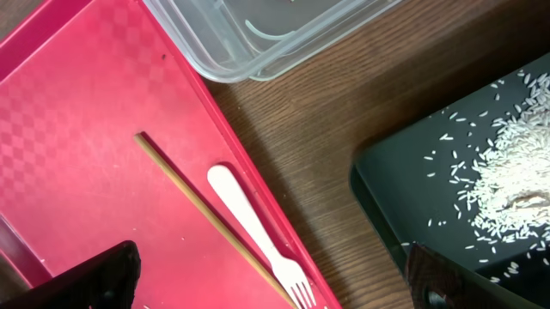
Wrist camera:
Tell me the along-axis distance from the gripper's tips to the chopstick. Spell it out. One hundred sixty-one millimetres.
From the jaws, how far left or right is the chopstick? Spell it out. One hundred twenty millimetres left.
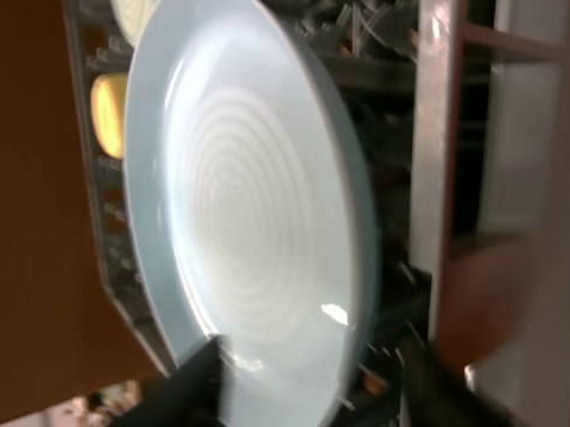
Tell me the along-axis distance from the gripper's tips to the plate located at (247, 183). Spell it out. Ninety-seven millimetres.
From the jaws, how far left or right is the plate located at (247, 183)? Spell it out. Thirty-one millimetres left.
